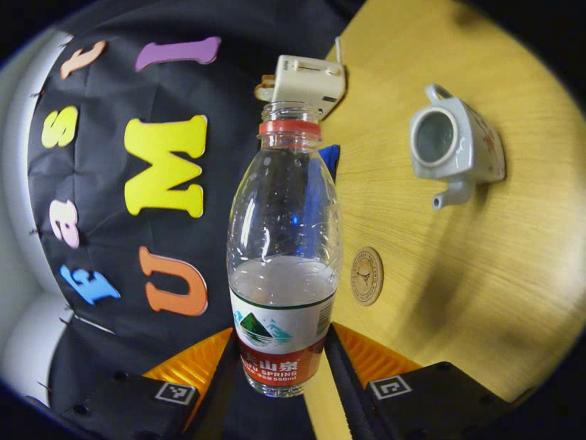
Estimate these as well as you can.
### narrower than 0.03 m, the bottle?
No.

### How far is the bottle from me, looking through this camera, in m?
0.096 m.

